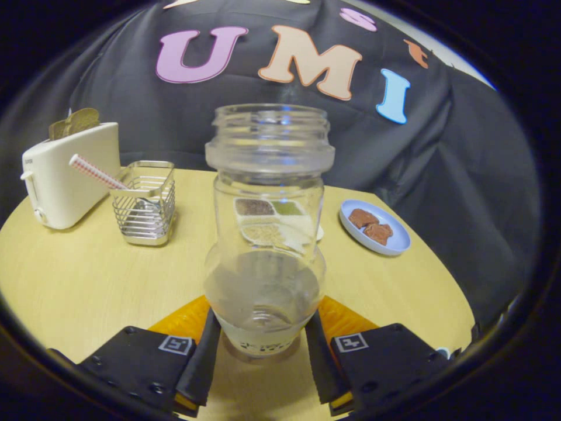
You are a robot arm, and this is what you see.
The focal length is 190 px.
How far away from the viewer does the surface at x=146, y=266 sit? 6.8 in
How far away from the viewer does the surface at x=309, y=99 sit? 19.8 in
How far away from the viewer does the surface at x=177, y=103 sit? 16.5 in
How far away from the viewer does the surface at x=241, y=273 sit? 3.0 in
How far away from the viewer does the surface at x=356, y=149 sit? 24.8 in
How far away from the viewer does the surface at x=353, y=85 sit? 19.1 in
